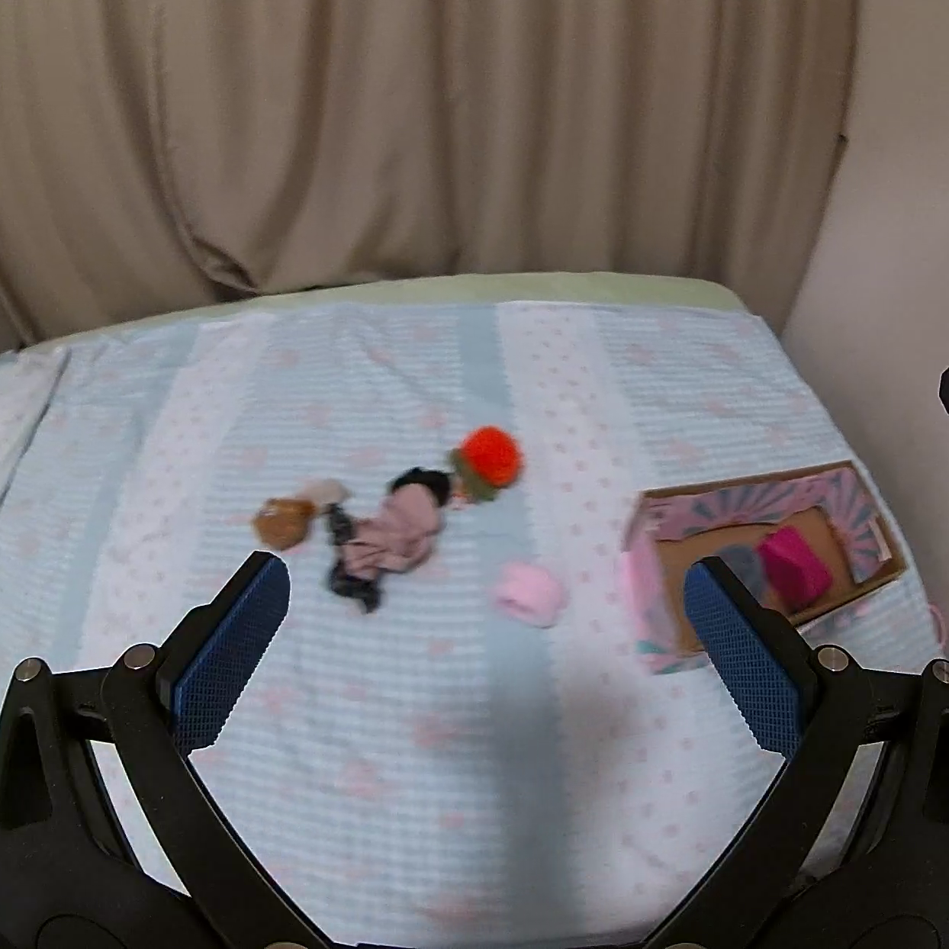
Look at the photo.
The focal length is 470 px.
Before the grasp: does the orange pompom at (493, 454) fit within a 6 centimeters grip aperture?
no

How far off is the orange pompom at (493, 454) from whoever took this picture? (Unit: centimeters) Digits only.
52.4

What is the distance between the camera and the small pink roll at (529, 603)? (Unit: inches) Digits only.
16.7

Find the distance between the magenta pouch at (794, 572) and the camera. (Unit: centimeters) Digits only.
40.8

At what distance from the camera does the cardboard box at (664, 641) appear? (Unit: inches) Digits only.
14.0

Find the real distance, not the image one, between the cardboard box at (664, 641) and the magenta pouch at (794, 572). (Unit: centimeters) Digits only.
18.8

